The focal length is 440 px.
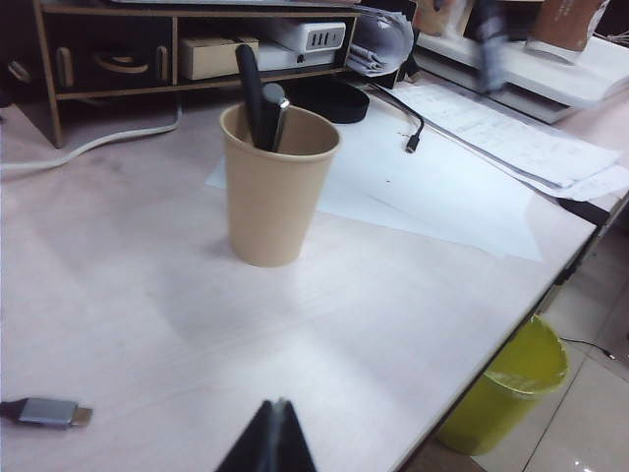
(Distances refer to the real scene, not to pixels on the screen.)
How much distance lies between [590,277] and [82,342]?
1.782 metres

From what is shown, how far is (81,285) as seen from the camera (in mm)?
265

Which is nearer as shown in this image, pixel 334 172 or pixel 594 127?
pixel 334 172

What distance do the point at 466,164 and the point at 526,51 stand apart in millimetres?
453

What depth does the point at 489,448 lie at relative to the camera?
97.7 cm

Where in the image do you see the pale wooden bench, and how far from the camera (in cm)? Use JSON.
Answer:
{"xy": [148, 325], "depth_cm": 25.2}

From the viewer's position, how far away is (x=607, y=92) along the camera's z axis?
2.378 feet

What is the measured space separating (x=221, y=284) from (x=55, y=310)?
0.092 meters

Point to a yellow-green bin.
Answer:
(506, 384)

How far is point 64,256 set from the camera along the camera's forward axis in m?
0.281

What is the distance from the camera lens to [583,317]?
144.8 centimetres

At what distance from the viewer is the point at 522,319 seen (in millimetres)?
326

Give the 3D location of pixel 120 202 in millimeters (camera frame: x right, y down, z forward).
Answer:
(-151, -26, 335)

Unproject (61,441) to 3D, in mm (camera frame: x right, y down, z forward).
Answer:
(-114, 89, 195)

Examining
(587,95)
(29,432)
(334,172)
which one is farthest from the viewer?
(587,95)

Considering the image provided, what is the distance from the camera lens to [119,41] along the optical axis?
362 mm

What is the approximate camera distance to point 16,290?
0.253m

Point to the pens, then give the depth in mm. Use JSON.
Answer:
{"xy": [257, 101], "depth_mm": 248}

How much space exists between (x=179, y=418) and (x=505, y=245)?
0.997 ft

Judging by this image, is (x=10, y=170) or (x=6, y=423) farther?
(x=10, y=170)
